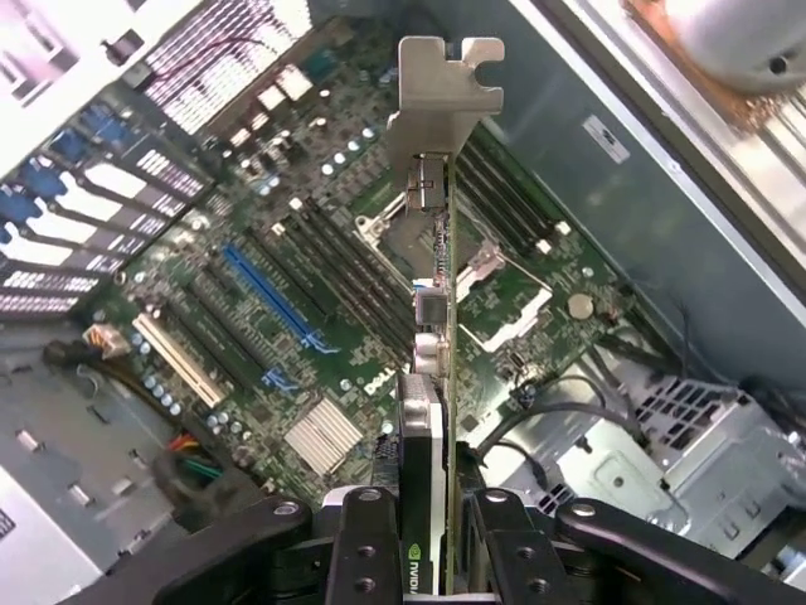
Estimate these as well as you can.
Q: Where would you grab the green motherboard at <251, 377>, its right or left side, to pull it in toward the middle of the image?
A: right
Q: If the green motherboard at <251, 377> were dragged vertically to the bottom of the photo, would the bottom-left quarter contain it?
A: yes
